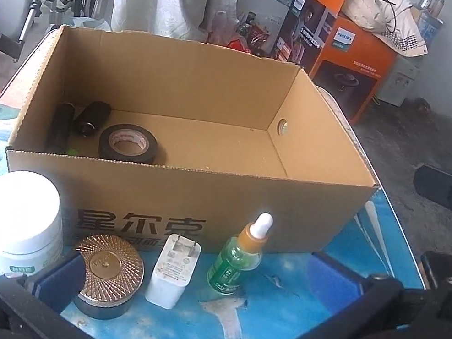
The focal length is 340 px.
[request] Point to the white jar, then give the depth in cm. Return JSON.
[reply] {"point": [21, 220], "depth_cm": 18.3}
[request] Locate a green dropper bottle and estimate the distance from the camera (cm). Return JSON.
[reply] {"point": [238, 257], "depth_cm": 27.2}
